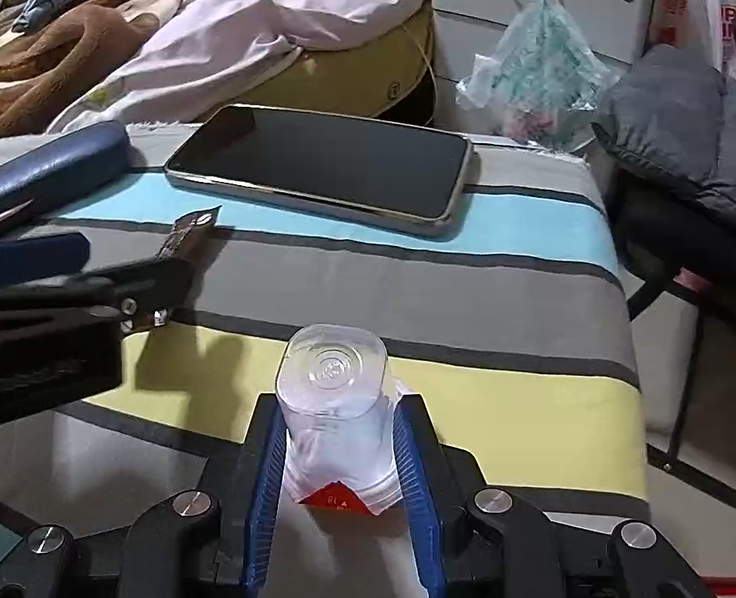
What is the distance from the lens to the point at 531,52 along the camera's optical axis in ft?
2.096

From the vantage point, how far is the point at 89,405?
15.6 cm

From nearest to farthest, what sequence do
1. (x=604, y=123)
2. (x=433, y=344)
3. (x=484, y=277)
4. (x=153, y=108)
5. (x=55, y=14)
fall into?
1. (x=433, y=344)
2. (x=484, y=277)
3. (x=604, y=123)
4. (x=153, y=108)
5. (x=55, y=14)

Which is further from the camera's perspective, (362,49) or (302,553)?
(362,49)

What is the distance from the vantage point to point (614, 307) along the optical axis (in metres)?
0.181

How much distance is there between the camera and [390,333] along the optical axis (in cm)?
17.6

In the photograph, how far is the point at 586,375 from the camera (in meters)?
0.158

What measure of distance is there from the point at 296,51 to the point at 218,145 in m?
0.490

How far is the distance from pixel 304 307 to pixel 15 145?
11.32 inches

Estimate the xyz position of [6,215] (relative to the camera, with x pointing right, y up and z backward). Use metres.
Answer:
(-0.204, 0.047, -0.218)

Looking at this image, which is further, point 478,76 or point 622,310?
point 478,76

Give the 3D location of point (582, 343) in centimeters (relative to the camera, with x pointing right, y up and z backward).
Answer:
(7.9, -1.7, -16.7)

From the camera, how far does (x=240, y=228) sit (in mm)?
218

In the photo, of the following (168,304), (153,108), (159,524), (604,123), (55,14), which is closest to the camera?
(159,524)

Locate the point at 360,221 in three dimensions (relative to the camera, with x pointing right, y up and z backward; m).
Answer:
(-0.003, 0.035, -0.218)

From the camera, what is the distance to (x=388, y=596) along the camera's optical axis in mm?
114

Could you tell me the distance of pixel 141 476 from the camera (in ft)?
0.456

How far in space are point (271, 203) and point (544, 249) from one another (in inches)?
5.08

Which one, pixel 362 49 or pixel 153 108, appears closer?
pixel 153 108

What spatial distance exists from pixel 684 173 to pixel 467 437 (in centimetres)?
37.0

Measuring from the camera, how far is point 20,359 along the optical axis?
0.259ft

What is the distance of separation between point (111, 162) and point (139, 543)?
0.244 metres

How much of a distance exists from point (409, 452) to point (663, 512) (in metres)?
0.681
